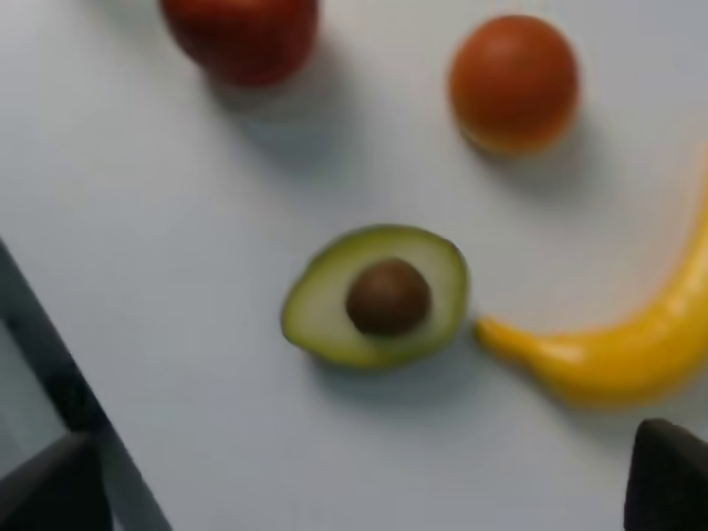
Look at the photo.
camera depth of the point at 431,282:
31.0 cm
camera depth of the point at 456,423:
34.2 cm
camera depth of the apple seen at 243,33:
31.3 cm
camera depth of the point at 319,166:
36.3 cm
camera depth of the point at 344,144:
36.5 cm
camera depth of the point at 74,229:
35.9 cm
